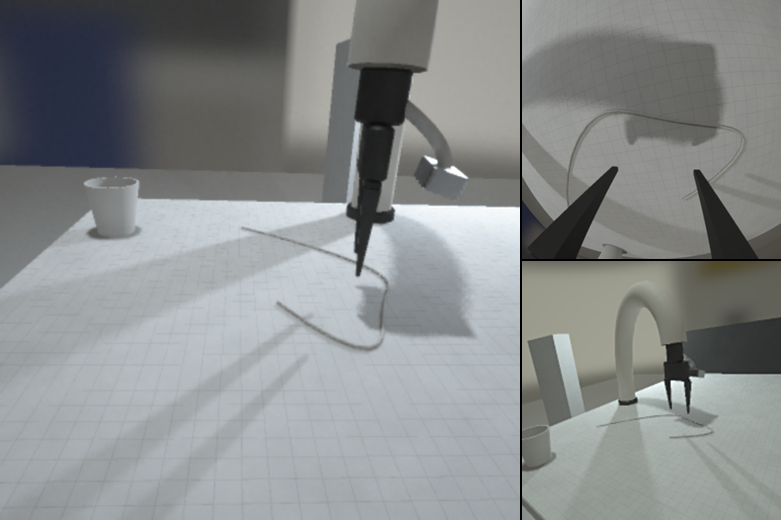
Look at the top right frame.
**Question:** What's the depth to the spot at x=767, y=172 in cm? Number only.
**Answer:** 13.9

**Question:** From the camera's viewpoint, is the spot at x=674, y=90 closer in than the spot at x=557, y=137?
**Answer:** yes

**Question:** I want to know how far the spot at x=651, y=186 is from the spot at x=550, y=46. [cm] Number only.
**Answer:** 25.7

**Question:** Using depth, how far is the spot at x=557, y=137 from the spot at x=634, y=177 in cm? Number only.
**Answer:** 13.4

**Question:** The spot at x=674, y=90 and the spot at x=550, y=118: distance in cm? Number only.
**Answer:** 18.4

